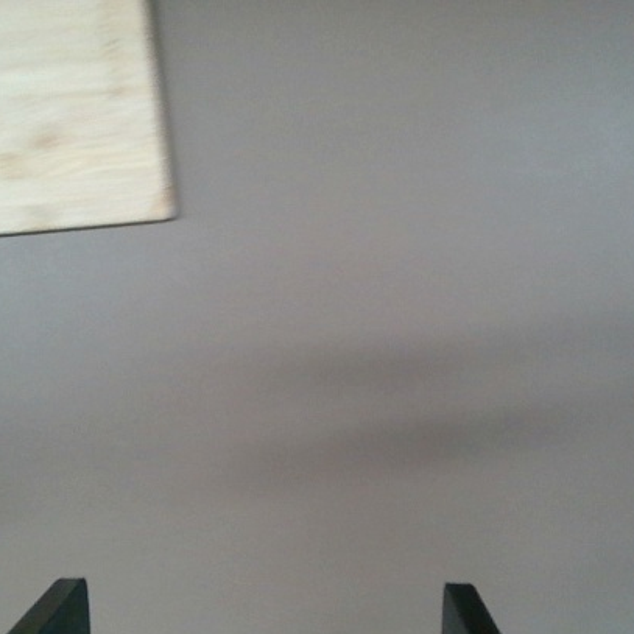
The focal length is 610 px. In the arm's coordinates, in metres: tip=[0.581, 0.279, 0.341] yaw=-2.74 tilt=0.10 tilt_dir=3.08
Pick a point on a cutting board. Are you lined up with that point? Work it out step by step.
Cutting board: pixel (47, 81)
Spot straight below the gripper: (257, 381)
Offset right in the image ~ -0.146 m
Offset up in the image ~ 0.228 m
Image right, in the arm's axes = (cos(yaw), sin(yaw)) = (cos(-2.74), sin(-2.74)) = (-0.920, -0.391)
Image up, in the arm's axes = (-sin(yaw), cos(yaw)) = (0.391, -0.920)
Move = offset right * image right + offset up * image up = -0.146 * (-0.920, -0.391) + 0.228 * (0.391, -0.920) = (0.223, -0.153) m
New position = tip + move = (0.581, 0.279) + (0.223, -0.153) = (0.804, 0.126) m
Distance to move = sqrt(0.223**2 + (-0.153)**2) = 0.270 m
Lined up (within 0.02 m)? 0.270 >= 0.02, so no
